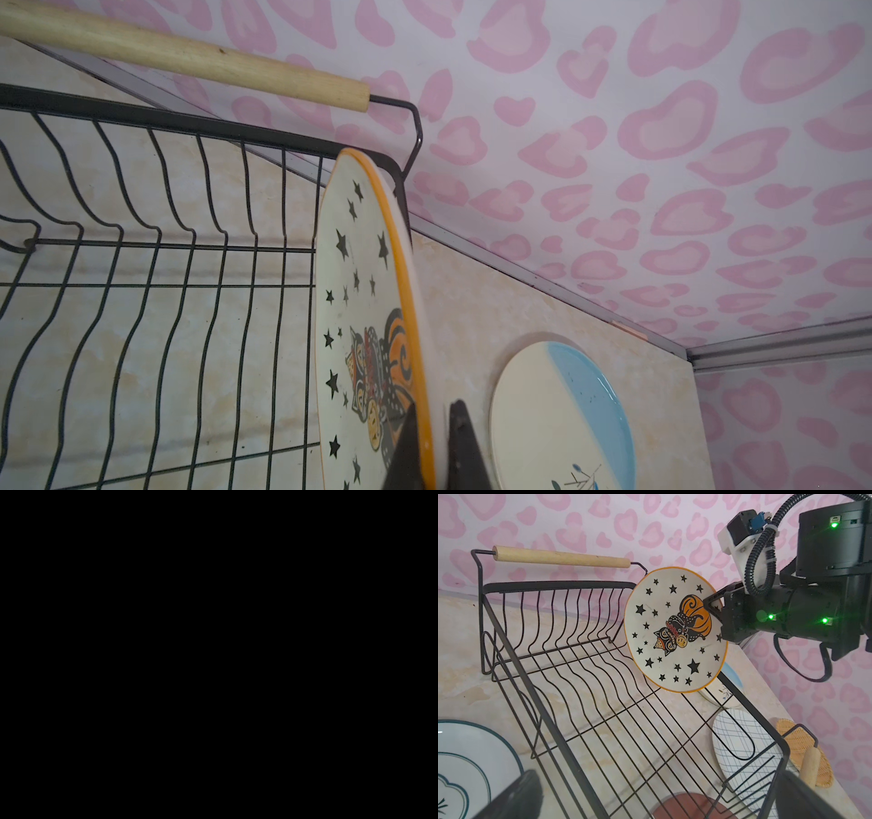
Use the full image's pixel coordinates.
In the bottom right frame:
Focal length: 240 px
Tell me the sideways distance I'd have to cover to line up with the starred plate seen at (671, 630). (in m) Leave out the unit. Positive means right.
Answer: 0.034
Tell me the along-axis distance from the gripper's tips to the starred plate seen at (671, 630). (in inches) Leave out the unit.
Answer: 14.4
